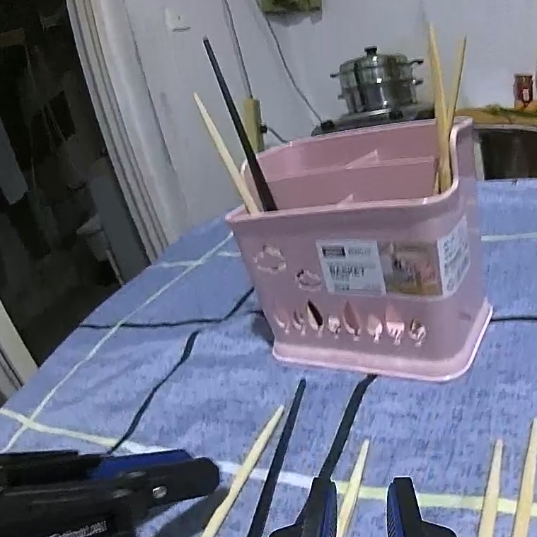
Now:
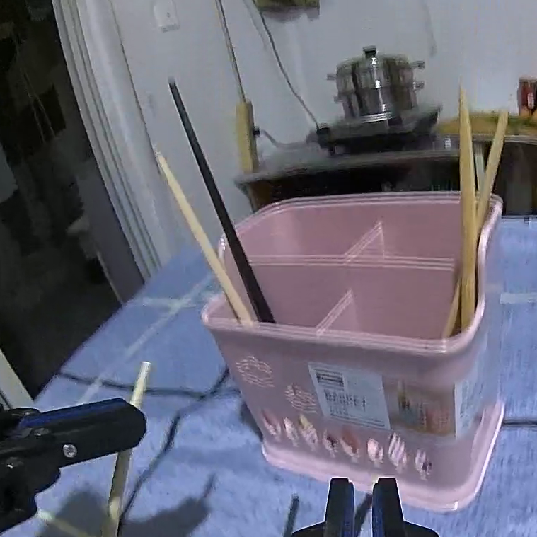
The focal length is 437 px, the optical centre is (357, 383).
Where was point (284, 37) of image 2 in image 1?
[289, 40]
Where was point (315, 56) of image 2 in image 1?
[318, 58]
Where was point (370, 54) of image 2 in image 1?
[371, 52]
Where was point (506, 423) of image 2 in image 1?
[495, 320]
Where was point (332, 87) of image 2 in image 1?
[335, 85]
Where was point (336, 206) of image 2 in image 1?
[339, 138]
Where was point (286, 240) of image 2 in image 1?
[296, 165]
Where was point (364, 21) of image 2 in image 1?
[365, 23]
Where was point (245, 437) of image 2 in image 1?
[257, 344]
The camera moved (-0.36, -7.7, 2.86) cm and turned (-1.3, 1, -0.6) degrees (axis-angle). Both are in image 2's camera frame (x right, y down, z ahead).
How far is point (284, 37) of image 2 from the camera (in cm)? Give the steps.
Same point in image 1: (289, 40)
Lens distortion: too large to triangulate
Depth ~ 125.6 cm
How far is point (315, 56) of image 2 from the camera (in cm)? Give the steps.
Same point in image 1: (318, 58)
Lens distortion: too large to triangulate
Depth ~ 130.2 cm
